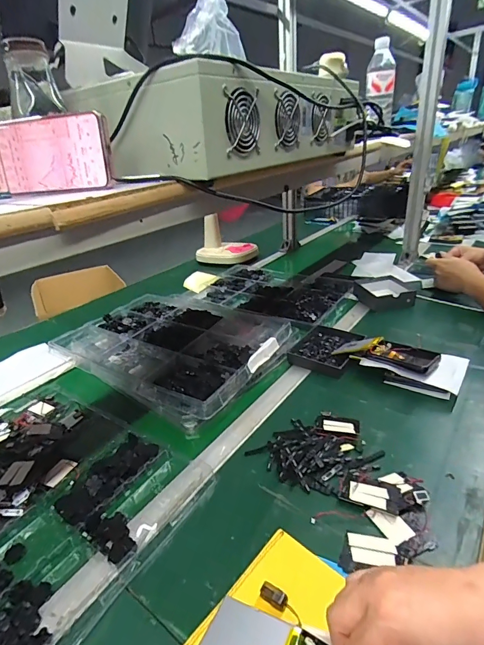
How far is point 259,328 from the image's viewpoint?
825mm

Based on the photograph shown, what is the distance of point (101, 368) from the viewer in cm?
68.1

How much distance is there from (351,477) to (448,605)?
0.705 ft

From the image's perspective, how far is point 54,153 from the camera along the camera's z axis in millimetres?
389

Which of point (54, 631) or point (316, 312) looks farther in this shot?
point (316, 312)

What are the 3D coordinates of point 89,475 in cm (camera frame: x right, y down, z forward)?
(-21.4, 21.4, 50.8)

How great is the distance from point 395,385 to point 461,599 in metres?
0.413

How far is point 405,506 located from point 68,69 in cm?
71.2

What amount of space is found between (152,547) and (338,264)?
1.048 m

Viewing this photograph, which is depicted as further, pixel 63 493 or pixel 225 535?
pixel 63 493

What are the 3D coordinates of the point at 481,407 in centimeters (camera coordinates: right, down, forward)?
(37.5, 13.4, 60.8)

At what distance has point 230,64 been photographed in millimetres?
381

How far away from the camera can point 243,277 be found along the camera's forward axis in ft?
3.807

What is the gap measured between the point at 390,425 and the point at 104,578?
43.4cm

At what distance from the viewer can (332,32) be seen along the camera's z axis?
1.577 meters

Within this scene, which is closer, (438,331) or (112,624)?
(112,624)

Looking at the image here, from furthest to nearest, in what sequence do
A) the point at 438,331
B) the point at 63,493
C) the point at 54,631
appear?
the point at 438,331
the point at 63,493
the point at 54,631

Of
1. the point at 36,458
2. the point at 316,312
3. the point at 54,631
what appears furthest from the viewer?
the point at 316,312

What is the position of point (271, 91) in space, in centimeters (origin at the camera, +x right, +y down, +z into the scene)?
(3.5, -28.4, 45.0)

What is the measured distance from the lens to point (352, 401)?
631mm

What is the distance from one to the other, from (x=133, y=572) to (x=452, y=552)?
1.104 feet

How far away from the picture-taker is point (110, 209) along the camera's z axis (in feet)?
1.137

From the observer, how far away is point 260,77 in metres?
0.419
